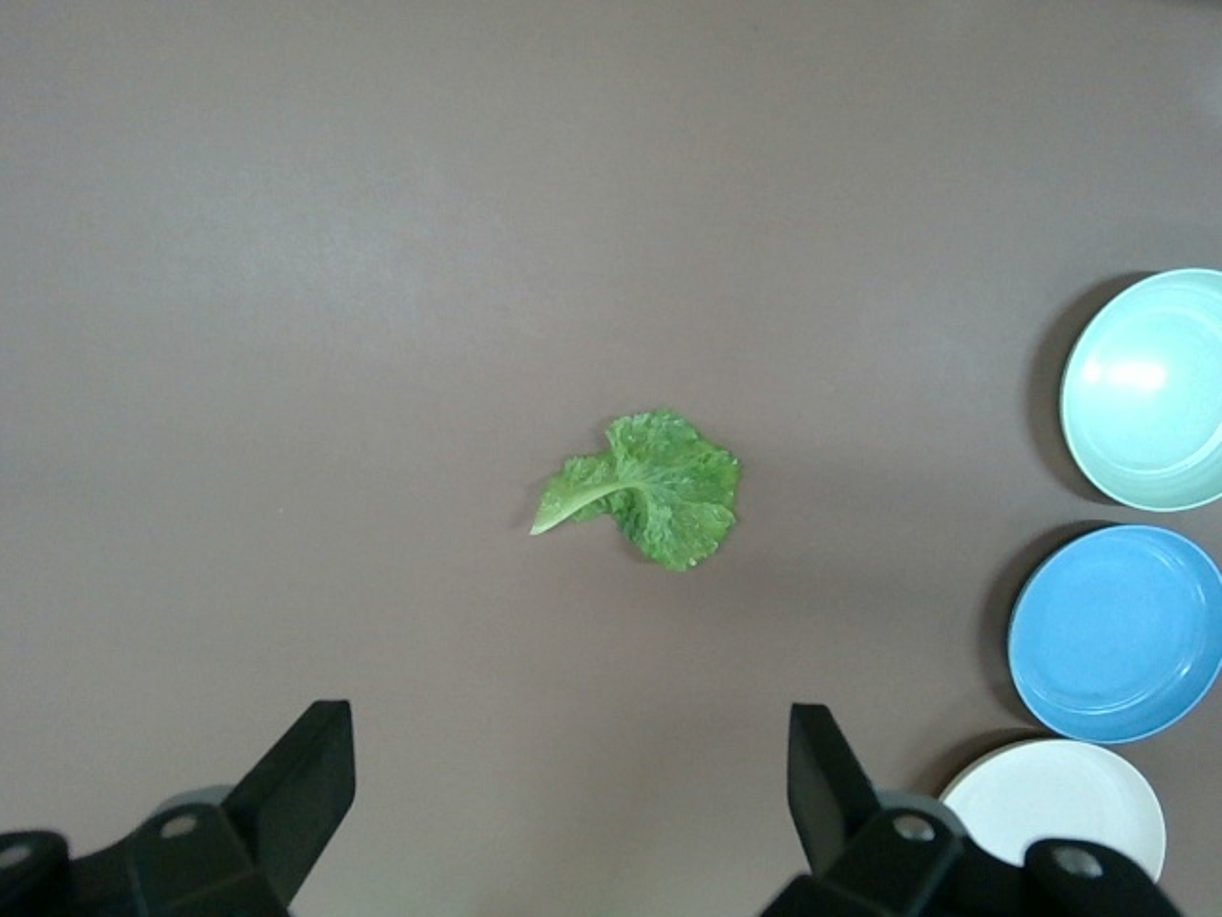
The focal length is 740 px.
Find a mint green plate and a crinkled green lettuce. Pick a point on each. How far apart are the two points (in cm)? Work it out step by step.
Mint green plate: pixel (1146, 388), depth ≈ 61.5 cm
Crinkled green lettuce: pixel (650, 491), depth ≈ 59.8 cm
Offset in the image plane ≈ 42.6 cm
Depth offset = 61.5 - 59.8 = 1.7 cm
Total distance = √(offset in the image plane² + depth offset²) = √(42.6² + 1.7²) = 42.6 cm
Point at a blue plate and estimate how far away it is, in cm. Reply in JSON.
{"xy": [1117, 635], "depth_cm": 65.1}
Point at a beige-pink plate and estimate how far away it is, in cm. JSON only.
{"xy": [1056, 807], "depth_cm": 67.6}
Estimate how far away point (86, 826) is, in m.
0.629
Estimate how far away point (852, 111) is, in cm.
57.6
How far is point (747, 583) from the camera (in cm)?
63.1
